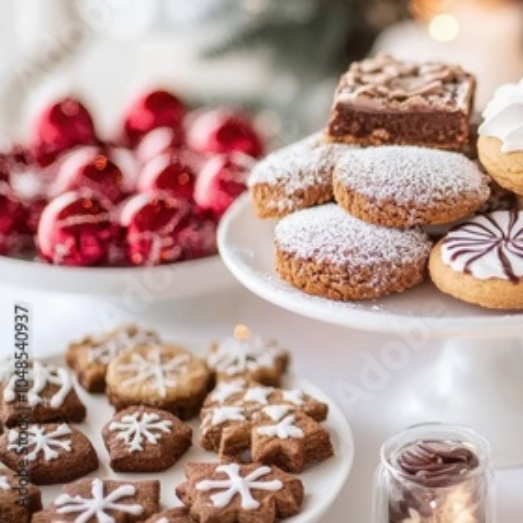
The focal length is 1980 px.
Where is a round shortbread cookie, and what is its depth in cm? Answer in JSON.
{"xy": [348, 254], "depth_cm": 83.8}
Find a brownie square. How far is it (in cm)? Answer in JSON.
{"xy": [404, 105], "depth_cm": 90.2}
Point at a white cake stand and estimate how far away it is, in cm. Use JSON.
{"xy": [473, 340], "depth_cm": 92.7}
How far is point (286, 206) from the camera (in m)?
0.890
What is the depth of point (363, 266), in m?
0.834
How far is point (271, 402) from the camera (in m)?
0.889
